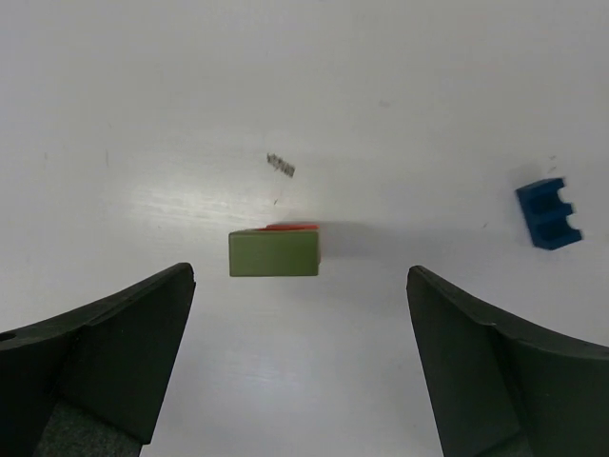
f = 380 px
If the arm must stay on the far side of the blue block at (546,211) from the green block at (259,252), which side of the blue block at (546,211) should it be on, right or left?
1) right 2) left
1) right
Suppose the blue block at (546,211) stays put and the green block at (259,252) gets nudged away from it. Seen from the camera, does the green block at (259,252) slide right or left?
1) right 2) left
2) left
